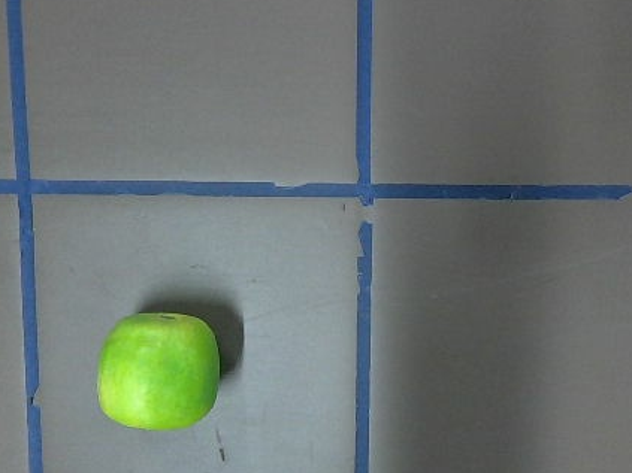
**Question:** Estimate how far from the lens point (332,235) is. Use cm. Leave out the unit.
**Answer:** 48.7

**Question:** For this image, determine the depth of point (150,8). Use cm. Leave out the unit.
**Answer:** 48.1

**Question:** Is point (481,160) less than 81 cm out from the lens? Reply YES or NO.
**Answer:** YES

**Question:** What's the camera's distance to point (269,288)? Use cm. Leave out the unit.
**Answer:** 49.4

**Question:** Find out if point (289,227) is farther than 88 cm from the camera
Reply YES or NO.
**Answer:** NO

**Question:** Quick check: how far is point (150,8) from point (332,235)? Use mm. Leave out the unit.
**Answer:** 196

